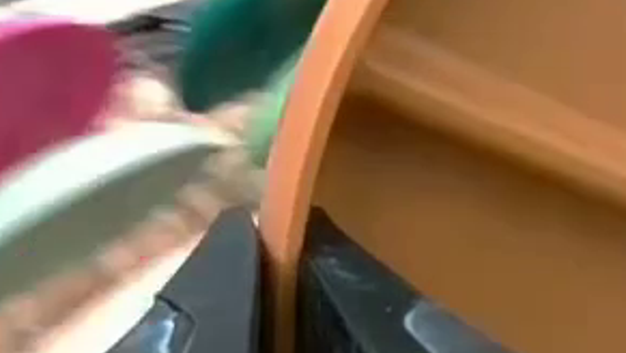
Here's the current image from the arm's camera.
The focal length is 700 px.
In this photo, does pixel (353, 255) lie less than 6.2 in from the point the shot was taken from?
Yes.

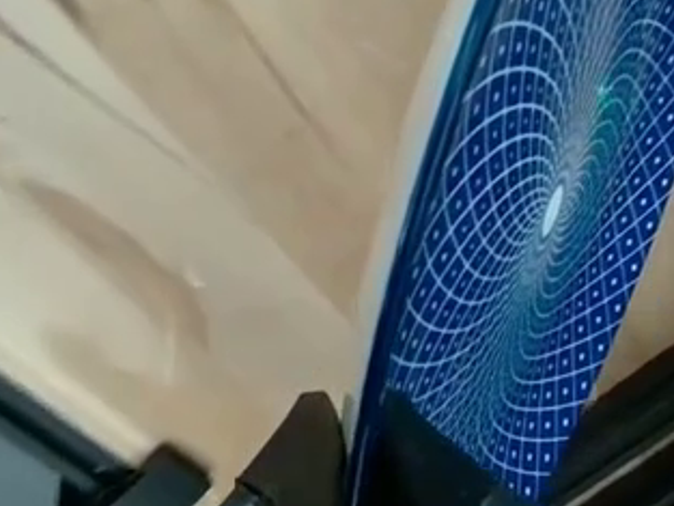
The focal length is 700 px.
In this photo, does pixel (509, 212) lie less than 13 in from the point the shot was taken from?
Yes.

